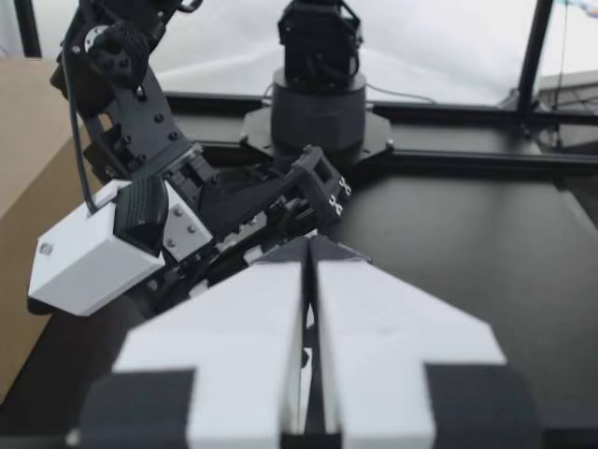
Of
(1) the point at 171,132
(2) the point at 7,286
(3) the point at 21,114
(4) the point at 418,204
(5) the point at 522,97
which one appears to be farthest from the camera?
(5) the point at 522,97

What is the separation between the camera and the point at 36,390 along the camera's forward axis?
1.463ft

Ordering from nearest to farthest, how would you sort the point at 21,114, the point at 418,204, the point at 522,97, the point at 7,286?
the point at 7,286 → the point at 21,114 → the point at 418,204 → the point at 522,97

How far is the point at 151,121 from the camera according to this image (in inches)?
13.77

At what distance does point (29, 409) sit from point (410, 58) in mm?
787

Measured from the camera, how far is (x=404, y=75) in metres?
1.017

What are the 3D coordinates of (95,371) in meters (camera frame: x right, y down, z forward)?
(-0.172, 0.117, 0.463)

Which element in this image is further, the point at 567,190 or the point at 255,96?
the point at 255,96

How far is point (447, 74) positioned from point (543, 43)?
0.180 metres

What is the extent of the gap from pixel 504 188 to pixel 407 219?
148 mm

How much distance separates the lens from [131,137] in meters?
0.341

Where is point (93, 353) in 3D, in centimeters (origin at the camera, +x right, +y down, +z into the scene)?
(-18.0, 10.6, 48.0)

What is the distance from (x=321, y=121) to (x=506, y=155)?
245 millimetres

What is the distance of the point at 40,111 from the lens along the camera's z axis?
22.32 inches

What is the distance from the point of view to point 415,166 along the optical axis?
30.27 inches

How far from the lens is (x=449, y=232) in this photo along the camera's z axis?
644 mm

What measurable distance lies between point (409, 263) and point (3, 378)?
14.41 inches

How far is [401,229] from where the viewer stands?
645mm

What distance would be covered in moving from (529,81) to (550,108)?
7.1 centimetres

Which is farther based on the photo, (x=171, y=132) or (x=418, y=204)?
(x=418, y=204)

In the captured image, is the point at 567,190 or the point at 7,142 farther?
the point at 567,190

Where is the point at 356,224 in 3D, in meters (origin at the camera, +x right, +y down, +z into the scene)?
(0.042, 0.004, 0.649)

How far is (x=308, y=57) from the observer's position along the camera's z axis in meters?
0.691
